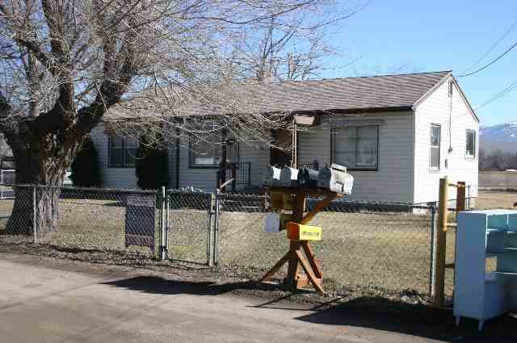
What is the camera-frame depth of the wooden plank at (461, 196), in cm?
723.4
